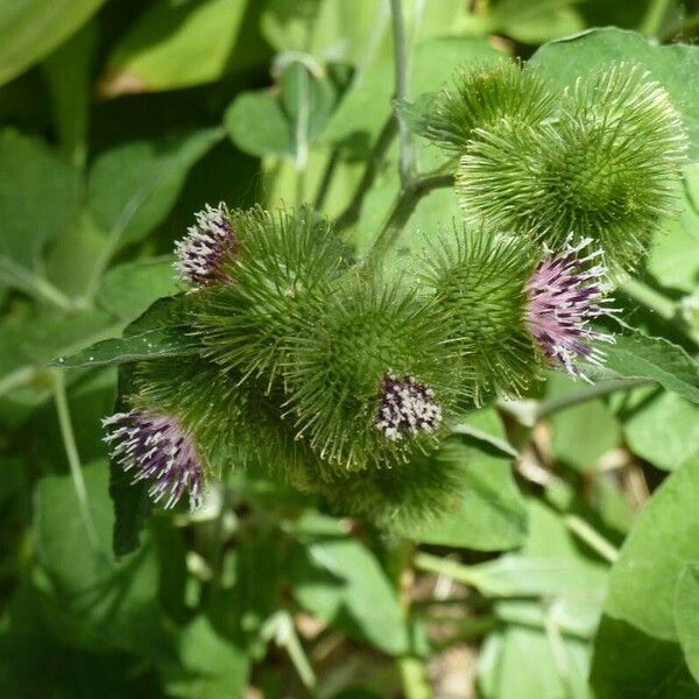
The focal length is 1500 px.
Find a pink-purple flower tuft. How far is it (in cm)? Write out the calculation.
Location: (569, 305)
Edge pixels: (569, 235), (570, 373)
Size in pixels = √((570 - 569)² + (373 - 235)²) = 138 px
Real size ≈ 1.8 cm
Depth = focal length · real size / size in pixels = 1500 · 1.8 / 138 = 19.6 cm
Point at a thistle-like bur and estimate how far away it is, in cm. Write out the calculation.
Location: (581, 167)
Edge pixels: (460, 202), (684, 136)
Size in pixels = √((684 - 460)² + (202 - 136)²) = 234 px
Real size ≈ 3.1 cm
Depth = focal length · real size / size in pixels = 1500 · 3.1 / 234 = 19.9 cm
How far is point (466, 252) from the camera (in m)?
0.198
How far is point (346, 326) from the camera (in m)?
0.193
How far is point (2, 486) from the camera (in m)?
0.288
